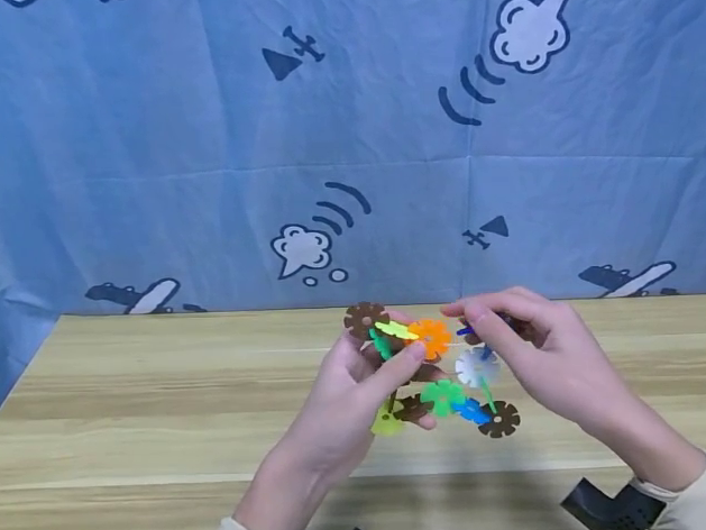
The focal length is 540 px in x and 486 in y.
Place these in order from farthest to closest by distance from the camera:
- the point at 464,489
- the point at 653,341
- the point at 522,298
1. the point at 653,341
2. the point at 464,489
3. the point at 522,298

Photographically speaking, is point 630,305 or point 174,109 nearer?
point 174,109

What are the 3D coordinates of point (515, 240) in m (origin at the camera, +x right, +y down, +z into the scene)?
(0.197, -0.034, 0.632)

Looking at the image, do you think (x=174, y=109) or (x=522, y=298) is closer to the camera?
(x=522, y=298)

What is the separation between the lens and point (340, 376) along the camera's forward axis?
0.389m

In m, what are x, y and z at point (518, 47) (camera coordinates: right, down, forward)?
(0.155, -0.225, 0.475)

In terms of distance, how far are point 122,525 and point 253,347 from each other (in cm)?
23.9

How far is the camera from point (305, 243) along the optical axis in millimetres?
656

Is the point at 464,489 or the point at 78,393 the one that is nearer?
the point at 464,489

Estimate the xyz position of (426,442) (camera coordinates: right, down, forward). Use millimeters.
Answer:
(75, 197, 545)

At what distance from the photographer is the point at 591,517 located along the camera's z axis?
1.134 feet

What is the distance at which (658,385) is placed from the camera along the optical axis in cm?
56.9

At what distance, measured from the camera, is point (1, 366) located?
713 millimetres

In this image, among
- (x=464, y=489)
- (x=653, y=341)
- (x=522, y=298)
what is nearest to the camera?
(x=522, y=298)

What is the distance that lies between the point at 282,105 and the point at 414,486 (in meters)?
0.432

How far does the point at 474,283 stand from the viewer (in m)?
0.674

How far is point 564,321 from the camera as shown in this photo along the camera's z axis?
0.345 m

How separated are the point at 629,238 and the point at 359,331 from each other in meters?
0.407

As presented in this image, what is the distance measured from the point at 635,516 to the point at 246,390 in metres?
0.429

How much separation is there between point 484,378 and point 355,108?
0.314 m

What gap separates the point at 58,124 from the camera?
1.867 feet

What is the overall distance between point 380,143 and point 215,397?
0.365 m

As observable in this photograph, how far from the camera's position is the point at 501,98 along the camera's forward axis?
512 mm
